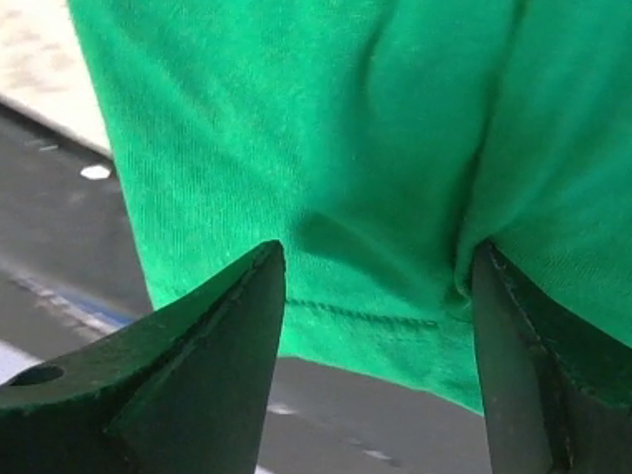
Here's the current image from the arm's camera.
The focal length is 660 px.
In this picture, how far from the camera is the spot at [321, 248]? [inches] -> 6.1 inches
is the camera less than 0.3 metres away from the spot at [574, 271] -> Yes
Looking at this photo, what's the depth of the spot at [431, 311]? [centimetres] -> 15.8 centimetres
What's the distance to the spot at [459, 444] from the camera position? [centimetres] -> 20.2 centimetres
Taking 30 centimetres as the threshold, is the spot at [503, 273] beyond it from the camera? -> No
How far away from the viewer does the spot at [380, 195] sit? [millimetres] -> 140 millimetres
